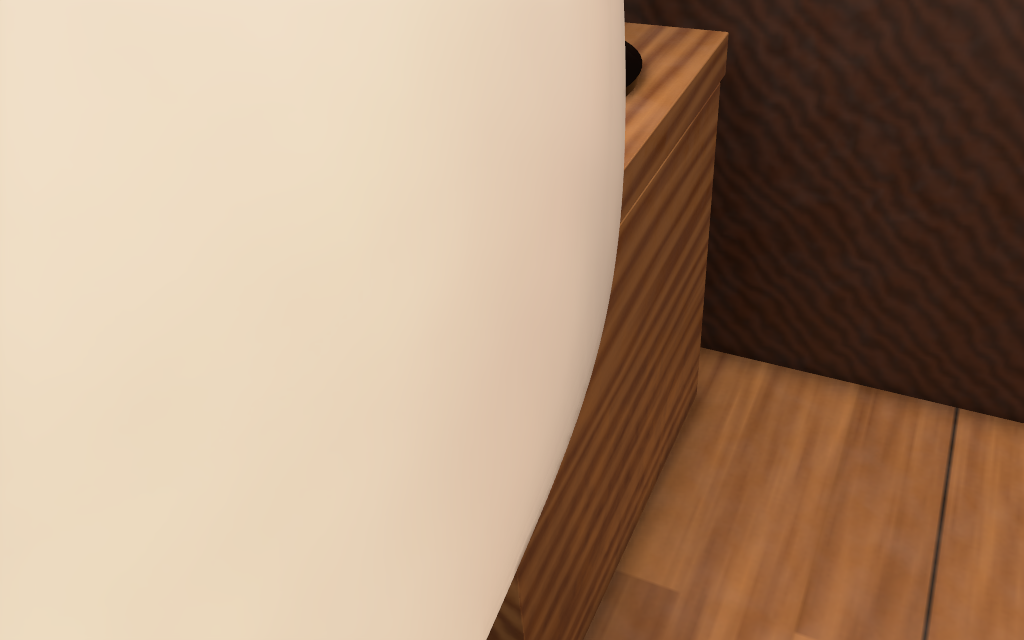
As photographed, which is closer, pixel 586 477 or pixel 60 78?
pixel 60 78

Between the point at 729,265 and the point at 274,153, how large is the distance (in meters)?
1.201

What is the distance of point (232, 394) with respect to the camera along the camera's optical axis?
109 mm

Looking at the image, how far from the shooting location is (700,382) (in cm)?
131.1

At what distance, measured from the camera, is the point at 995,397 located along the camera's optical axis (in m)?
1.195

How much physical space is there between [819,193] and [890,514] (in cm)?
41.2

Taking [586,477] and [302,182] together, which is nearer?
[302,182]

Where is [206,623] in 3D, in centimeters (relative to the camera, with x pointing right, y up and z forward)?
(-3.9, -3.8, 11.2)

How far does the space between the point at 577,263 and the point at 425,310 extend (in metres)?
0.098

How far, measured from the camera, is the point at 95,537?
0.304 feet

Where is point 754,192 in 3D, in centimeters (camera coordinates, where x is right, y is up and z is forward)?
(32.2, 16.9, 117.6)

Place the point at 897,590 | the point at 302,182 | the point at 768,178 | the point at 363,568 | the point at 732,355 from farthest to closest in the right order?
the point at 732,355
the point at 768,178
the point at 897,590
the point at 363,568
the point at 302,182

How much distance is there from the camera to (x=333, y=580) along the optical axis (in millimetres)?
140

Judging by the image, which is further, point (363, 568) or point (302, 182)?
point (363, 568)

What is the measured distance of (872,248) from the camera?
1.148 meters

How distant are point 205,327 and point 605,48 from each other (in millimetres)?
182

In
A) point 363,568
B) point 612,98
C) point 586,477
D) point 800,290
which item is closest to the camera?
point 363,568

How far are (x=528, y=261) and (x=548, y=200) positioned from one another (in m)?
0.017

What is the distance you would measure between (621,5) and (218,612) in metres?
0.246

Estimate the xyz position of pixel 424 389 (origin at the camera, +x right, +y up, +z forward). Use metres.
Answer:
(-0.016, -0.012, 0.157)

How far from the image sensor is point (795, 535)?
3.554ft

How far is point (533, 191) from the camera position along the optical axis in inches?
7.63

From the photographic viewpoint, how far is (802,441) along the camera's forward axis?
1204mm
